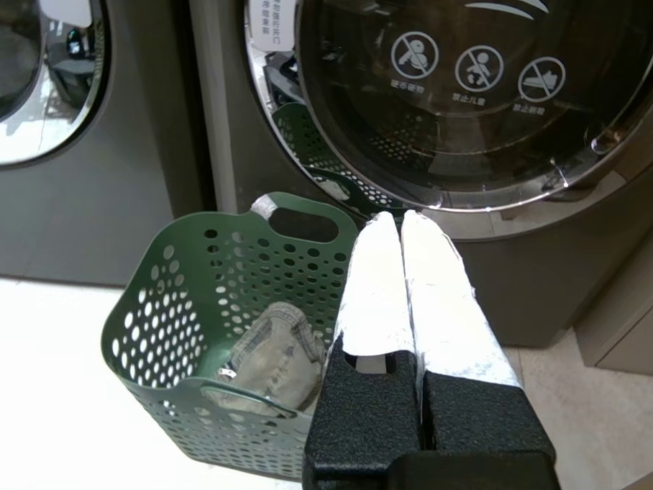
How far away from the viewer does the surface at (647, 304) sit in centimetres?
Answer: 77.2
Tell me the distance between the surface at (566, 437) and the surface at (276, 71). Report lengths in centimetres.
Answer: 79.0
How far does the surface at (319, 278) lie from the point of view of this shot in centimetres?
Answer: 75.0
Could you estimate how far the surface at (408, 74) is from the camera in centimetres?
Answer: 55.1
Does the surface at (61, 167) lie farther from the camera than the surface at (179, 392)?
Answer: yes
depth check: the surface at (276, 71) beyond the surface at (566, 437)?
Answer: no
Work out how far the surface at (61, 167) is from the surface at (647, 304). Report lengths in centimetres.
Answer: 97.6
